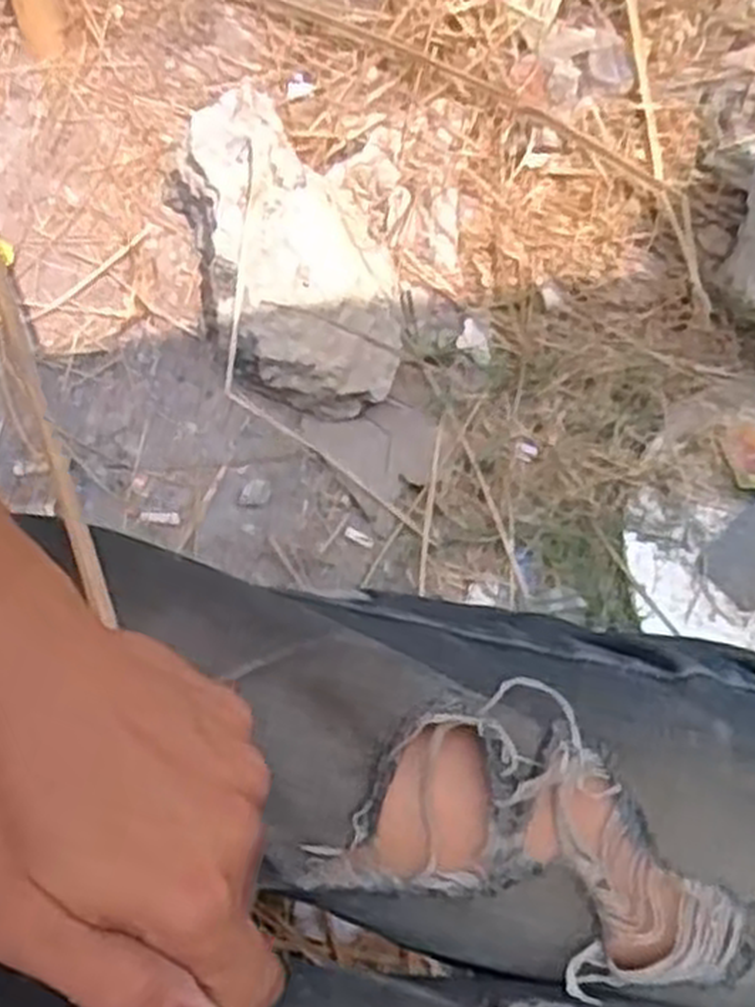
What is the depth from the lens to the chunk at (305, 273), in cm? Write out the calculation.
Edge pixels: (188, 126), (389, 394)
Real span across the line of sight ~ 29.9 cm
Apparent span = sqrt((389 - 188)**2 + (394 - 126)**2) = 335 px
Focal length ~ 1020 px
Depth = focal length * real span / apparent span = 1020 * 29.9 / 335 = 91.0 cm
